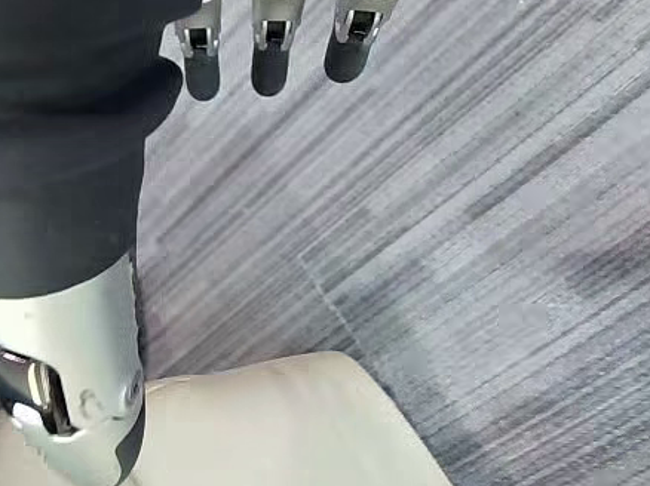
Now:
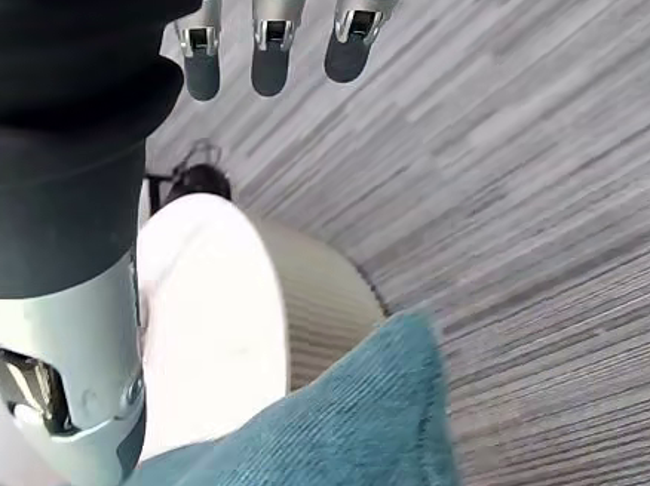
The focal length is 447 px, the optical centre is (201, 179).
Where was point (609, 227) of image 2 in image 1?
[259, 133]
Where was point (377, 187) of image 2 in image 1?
hidden
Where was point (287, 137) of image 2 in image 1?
hidden
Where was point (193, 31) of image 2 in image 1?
on the gripper
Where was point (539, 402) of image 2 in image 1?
[220, 266]
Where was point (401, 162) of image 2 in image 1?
hidden
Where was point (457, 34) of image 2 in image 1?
out of view
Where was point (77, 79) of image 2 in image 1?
on the gripper
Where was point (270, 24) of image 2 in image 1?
on the gripper
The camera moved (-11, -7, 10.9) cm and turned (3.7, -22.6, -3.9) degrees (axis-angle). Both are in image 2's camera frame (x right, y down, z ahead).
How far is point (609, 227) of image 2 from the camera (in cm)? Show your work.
Match in image 1: (259, 133)
Lens distortion: small
Corrected for the turn = (259, 133) rotated by (-3.7, 22.6, 3.9) degrees = (461, 169)
Shift in x = 461 - 609 = -148 px
Pixels from centre = 461 - 201 = 260 px
Depth = (focal length * move right - pixels from centre * move ahead) / shift = (447 * (-11) - 260 * 10.9) / (-148) = (-4917 - 2834) / (-148) = -7751 / (-148) = 52.4 cm
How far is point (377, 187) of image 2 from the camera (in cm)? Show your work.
Match in image 1: hidden, so can't triangulate
Estimated depth: about 78.2 cm
